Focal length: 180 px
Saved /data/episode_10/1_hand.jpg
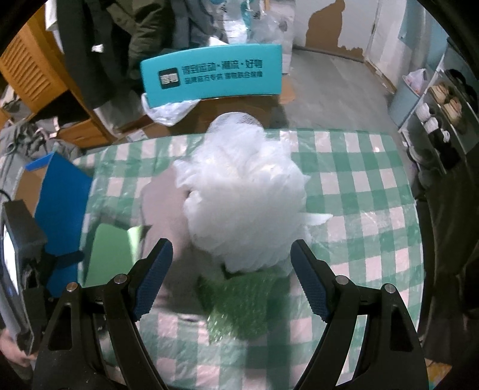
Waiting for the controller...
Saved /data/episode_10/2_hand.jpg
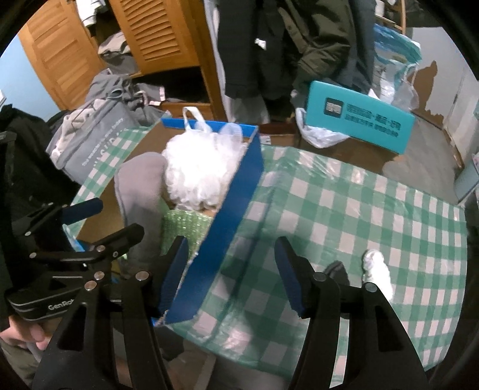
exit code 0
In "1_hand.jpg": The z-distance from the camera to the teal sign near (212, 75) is 0.370 meters.
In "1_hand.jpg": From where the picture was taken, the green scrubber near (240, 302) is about 0.168 meters away.
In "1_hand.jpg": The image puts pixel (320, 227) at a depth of 0.239 meters.
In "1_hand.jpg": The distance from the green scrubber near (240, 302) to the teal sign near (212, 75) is 0.444 meters.
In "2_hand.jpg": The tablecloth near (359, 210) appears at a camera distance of 0.290 meters.
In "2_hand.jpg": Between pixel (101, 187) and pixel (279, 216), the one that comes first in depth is pixel (279, 216).
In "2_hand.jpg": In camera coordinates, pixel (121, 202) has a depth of 0.284 meters.
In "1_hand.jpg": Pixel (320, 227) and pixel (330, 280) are 0.187 meters apart.
